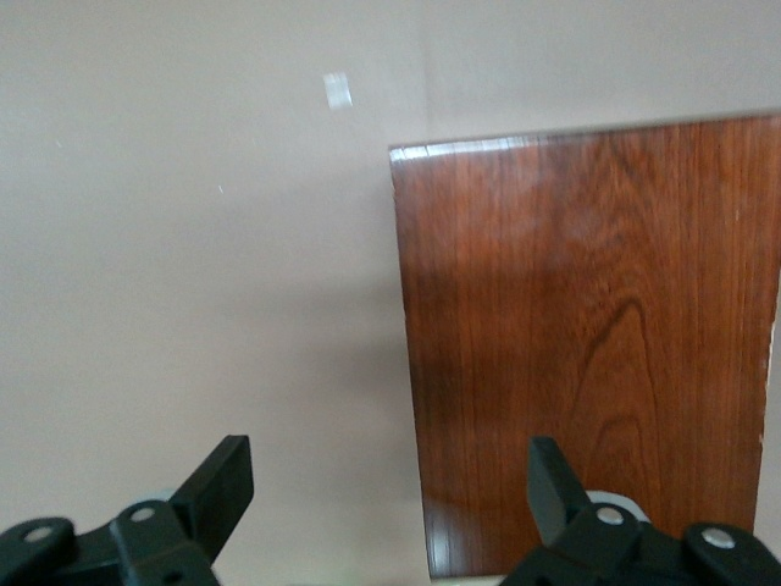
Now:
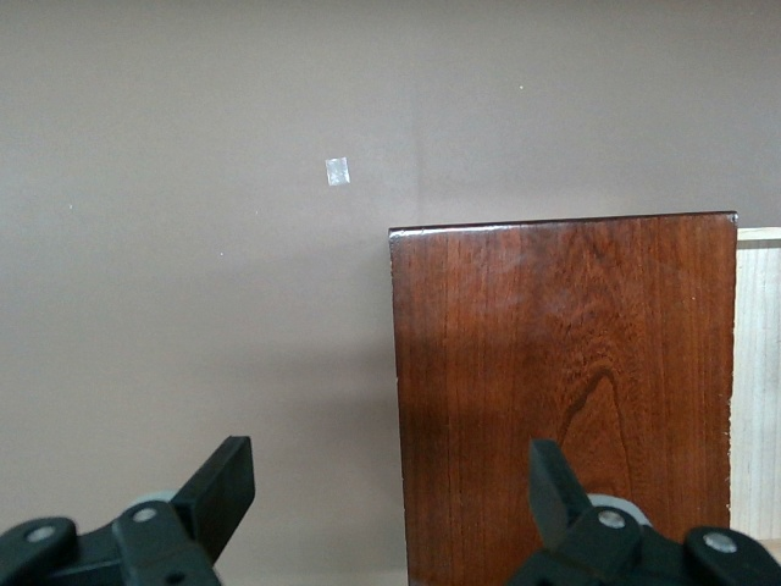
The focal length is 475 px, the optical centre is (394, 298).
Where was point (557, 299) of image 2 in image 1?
[579, 222]
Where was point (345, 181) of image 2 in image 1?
[347, 102]
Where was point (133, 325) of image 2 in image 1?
[137, 267]
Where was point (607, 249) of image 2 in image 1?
[638, 164]
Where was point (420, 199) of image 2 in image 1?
[429, 119]
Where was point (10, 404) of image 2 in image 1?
[28, 350]
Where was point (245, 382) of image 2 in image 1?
[256, 322]
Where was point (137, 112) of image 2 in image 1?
[115, 34]
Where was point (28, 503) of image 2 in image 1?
[60, 442]
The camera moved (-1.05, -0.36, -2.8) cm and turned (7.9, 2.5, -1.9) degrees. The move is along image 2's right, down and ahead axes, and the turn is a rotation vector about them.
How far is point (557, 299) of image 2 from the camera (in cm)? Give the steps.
Same point in image 1: (579, 222)
Lens distortion: small
Without the rotation = (579, 222) rotated by (-7.9, -2.5, 1.9) degrees = (555, 294)
Shift in y = 294 - 299 = -5 px, too small to triangulate
Estimated depth ≈ 35.0 cm
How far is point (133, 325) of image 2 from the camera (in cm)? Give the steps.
Same point in image 1: (137, 267)
Lens distortion: small
Without the rotation = (137, 267) rotated by (-7.9, -2.5, 1.9) degrees = (110, 324)
Shift in x = 110 - 133 = -23 px
Pixels from centre = 110 - 394 = -284 px
Depth = (focal length × move right - pixels from centre × move ahead) / shift = (475 × (-1.05) - (-284) × (-2.8)) / (-23) = (-498.75 - 795.2) / (-23) = -1293.95 / (-23) = 56.3 cm
